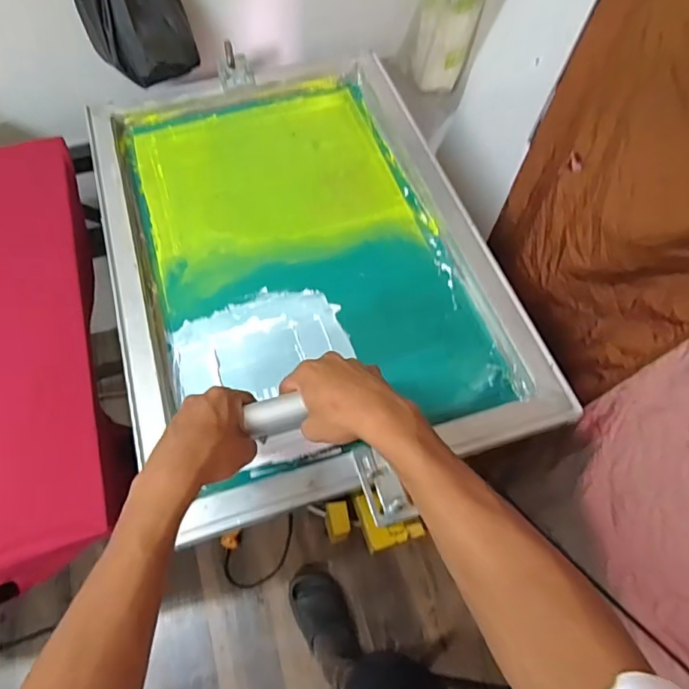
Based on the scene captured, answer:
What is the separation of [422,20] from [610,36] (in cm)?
45.5

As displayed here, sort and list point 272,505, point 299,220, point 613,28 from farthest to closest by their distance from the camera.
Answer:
point 299,220 > point 613,28 > point 272,505

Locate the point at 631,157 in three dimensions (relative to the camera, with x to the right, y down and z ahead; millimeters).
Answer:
(289, -190, 532)

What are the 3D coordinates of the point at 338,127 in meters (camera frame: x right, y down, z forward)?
(-0.013, -0.335, 0.781)

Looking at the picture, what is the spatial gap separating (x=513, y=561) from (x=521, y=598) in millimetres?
21

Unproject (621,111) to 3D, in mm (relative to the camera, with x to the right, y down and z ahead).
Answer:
(281, -238, 537)

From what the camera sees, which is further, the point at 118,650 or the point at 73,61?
the point at 73,61

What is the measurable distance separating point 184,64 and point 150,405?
1.873 ft

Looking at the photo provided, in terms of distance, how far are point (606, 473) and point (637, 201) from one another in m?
0.33

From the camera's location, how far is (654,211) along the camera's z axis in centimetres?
52.7

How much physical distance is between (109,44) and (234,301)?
1.518ft

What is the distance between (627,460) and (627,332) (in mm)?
156

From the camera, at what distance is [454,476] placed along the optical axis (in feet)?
1.16

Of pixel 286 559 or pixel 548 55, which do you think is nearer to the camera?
pixel 548 55

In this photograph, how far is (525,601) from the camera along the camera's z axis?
0.32 meters

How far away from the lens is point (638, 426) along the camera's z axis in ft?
1.98

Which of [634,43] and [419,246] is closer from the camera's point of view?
[634,43]

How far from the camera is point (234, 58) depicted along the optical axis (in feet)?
2.64

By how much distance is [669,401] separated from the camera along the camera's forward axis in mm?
562

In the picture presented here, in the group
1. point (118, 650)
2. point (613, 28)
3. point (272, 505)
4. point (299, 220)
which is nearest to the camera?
point (118, 650)

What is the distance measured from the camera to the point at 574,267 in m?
0.66

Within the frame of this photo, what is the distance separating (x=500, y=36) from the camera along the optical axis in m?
0.90

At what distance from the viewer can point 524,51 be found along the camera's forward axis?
841mm
